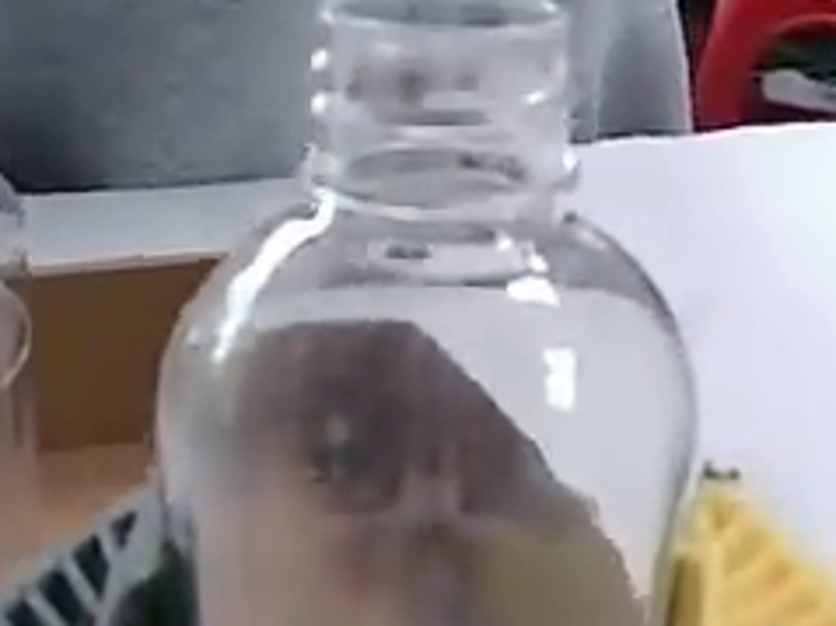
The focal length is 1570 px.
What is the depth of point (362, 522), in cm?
10.8
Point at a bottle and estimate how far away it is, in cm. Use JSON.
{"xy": [424, 393], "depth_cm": 10.6}
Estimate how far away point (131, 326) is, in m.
0.39
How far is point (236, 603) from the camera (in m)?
0.11
